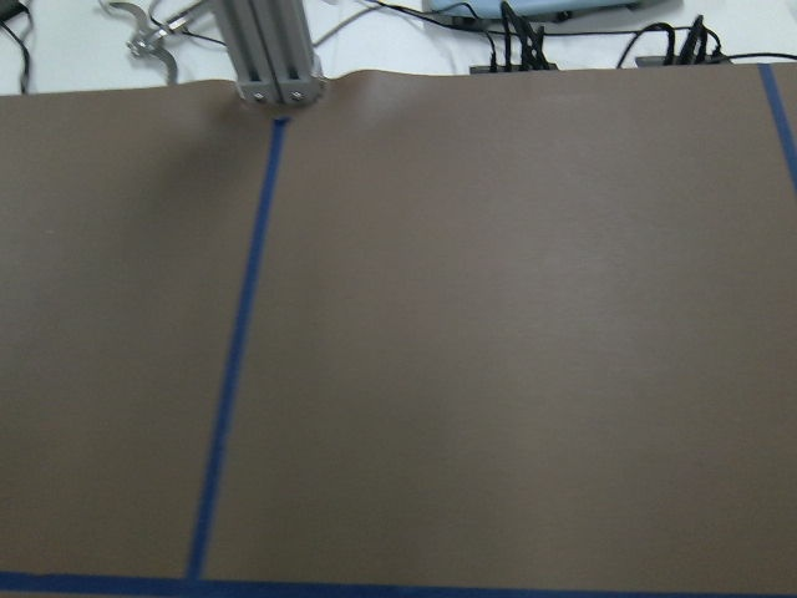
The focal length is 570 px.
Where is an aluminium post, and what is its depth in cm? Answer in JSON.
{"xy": [268, 49], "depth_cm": 44.5}
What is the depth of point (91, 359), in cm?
40.1
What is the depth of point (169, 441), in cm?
37.0
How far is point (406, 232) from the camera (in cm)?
42.8
